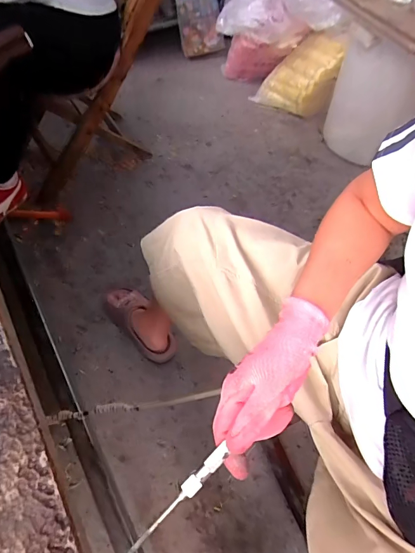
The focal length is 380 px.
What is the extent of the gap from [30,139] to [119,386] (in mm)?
892

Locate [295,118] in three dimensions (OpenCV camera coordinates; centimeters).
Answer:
(32.9, -59.3, 141.3)

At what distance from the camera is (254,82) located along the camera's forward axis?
152.8 centimetres

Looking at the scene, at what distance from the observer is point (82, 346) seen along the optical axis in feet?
3.157

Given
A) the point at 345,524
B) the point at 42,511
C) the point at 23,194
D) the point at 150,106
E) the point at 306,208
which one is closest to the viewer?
the point at 42,511

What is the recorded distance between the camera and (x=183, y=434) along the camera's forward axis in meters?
0.883

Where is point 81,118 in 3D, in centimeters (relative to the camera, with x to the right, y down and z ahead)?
(-34.2, -42.9, 102.2)

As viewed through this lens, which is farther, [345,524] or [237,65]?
[237,65]

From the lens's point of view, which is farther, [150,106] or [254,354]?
[150,106]

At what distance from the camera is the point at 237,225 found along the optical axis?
606 millimetres

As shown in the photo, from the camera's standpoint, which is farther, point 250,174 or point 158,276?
point 250,174

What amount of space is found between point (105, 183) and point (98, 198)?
6.3cm

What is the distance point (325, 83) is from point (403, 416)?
1.298 m

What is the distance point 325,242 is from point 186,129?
1180 millimetres

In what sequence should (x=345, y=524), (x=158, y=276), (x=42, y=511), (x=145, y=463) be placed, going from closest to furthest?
(x=42, y=511), (x=345, y=524), (x=158, y=276), (x=145, y=463)

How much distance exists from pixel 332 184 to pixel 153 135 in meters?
0.689

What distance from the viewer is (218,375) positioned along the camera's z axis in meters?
0.980

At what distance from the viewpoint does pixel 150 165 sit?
131.1 cm

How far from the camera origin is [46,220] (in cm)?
115.8

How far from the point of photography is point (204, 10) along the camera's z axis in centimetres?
144.8

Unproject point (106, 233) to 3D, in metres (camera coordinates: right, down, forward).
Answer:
(-0.307, -0.133, 1.151)

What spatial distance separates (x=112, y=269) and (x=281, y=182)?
650 millimetres

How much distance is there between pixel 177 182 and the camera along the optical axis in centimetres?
127.8
